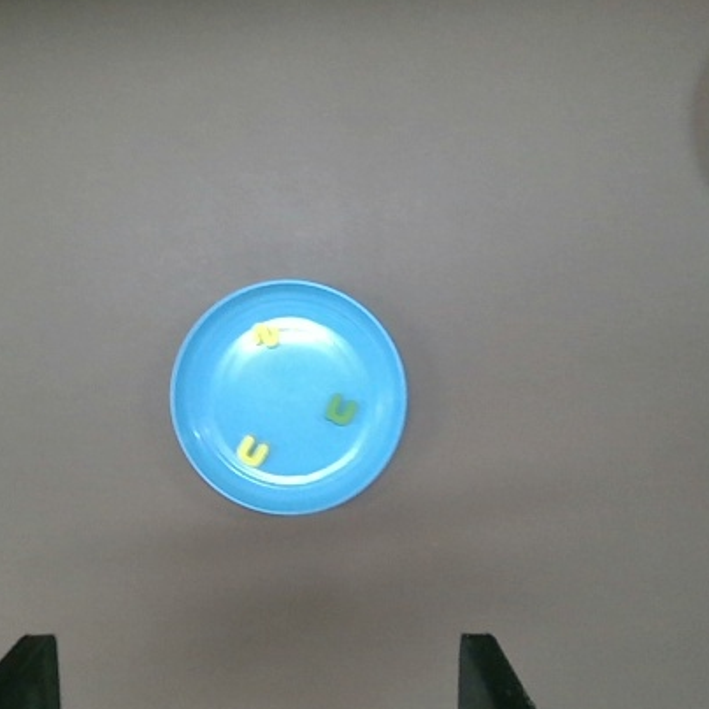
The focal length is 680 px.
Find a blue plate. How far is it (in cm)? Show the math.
Position in the image: (288, 388)
Endpoints: (171, 397), (406, 397)
Apparent size = 406 − 171 = 235 px
Real size ≈ 19.8 cm
Distance = focal length × real size ÷ apparent size = 680 × 19.8 ÷ 235 = 57.3 cm
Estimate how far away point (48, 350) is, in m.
0.595
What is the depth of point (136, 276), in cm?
59.0
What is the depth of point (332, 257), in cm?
58.8
